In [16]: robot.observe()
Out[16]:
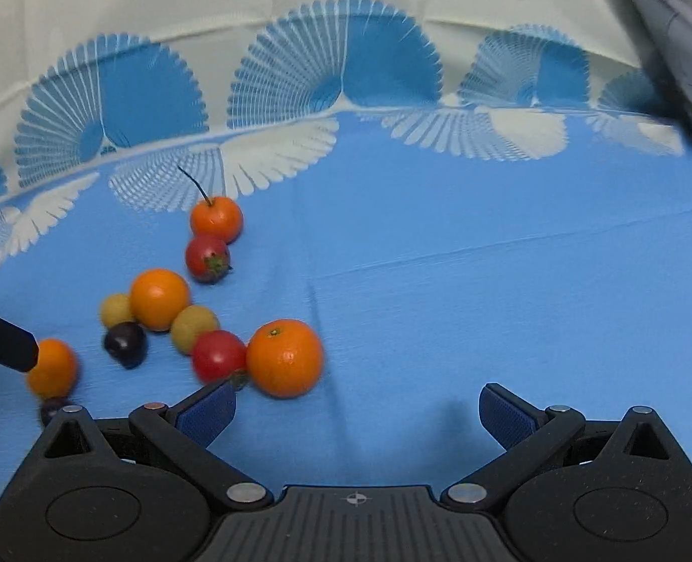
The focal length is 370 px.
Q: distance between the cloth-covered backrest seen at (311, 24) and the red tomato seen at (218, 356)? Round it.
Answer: approx. 38 cm
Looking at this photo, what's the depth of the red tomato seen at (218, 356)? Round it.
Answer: approx. 17 cm
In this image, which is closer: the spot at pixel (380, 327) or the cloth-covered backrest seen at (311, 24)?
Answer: the spot at pixel (380, 327)
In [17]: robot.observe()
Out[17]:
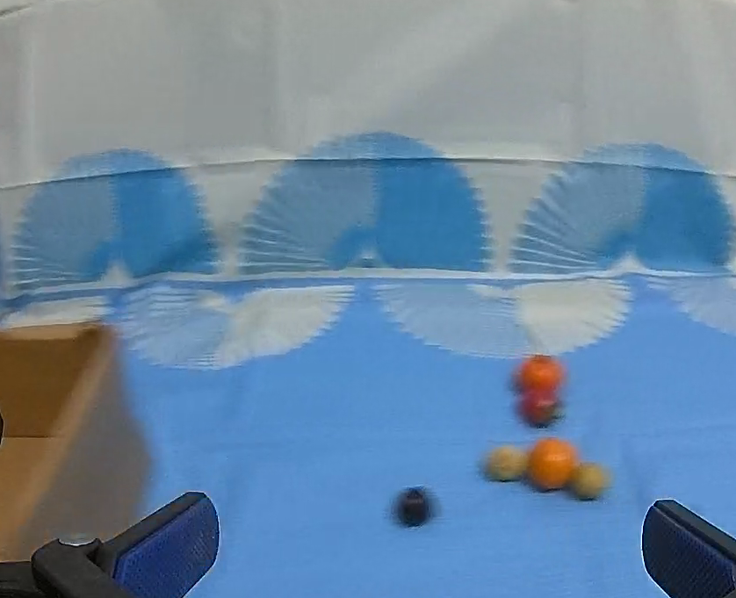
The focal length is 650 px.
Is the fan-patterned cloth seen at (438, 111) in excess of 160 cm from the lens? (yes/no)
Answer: no
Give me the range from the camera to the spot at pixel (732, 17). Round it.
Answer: approx. 62 cm
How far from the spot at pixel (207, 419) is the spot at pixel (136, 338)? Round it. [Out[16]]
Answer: approx. 11 cm
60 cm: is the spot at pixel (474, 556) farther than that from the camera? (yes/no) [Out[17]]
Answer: no
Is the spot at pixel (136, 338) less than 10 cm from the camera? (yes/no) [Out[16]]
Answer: no
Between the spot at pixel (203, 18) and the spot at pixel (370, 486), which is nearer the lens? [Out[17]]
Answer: the spot at pixel (370, 486)
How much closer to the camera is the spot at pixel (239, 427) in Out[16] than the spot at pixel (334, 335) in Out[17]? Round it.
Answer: 48 cm
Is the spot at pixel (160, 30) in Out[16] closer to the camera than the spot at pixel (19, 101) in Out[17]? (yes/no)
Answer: yes
